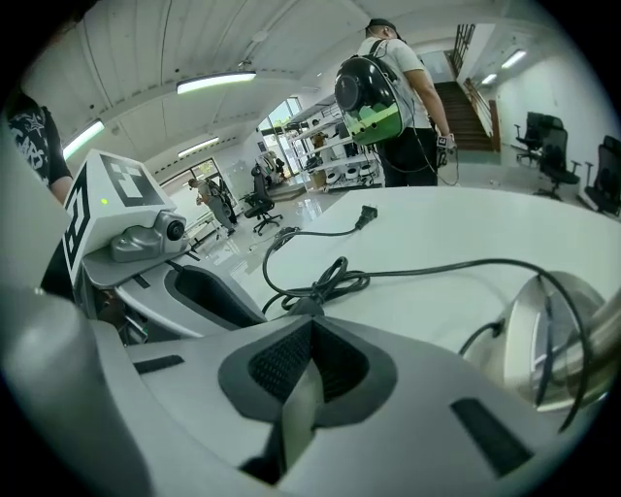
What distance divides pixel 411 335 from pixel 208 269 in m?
0.183

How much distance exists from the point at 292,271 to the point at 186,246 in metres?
0.135

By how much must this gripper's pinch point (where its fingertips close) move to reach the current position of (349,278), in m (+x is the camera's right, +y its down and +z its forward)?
(0.047, -0.017, 0.041)

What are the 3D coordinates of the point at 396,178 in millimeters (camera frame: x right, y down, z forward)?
(559, -432, 841)

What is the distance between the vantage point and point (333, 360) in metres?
0.073

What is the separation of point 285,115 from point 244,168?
91.38 inches

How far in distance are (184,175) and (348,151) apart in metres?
4.951

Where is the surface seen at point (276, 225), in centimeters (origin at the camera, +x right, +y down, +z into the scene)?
(-74.0, -37.0, 297.8)

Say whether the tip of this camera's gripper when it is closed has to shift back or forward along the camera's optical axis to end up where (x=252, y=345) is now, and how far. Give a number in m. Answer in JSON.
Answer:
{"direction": "back", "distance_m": 0.048}

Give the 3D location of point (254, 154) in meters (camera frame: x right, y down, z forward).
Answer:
(-1.994, -3.106, 4.480)

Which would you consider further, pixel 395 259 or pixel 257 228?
pixel 257 228

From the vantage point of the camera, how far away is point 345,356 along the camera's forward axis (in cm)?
6.5

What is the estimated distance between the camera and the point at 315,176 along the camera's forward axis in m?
3.497

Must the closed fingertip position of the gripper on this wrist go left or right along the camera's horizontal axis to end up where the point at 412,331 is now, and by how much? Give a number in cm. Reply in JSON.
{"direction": "right", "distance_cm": 8.3}

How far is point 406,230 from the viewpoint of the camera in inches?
7.17

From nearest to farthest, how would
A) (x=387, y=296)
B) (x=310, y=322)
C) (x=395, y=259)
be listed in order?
(x=310, y=322) < (x=387, y=296) < (x=395, y=259)

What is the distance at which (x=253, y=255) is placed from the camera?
90.81 inches

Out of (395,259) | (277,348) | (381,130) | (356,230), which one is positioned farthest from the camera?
(381,130)

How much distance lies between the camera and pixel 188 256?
0.119 meters

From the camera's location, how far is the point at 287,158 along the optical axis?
465.2 cm

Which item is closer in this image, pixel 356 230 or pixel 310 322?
pixel 310 322

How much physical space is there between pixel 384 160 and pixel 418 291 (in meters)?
0.975

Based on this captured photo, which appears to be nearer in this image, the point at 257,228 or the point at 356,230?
the point at 356,230

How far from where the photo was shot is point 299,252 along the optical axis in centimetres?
23.7

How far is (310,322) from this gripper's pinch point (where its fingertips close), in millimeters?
13

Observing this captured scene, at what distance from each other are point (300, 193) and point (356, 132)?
3.693 meters

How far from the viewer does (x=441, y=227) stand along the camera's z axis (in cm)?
15.6
